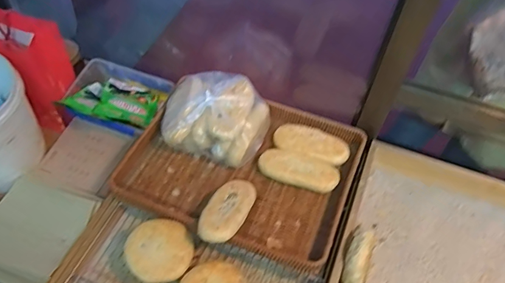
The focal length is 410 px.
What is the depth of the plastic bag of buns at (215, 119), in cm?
78.7
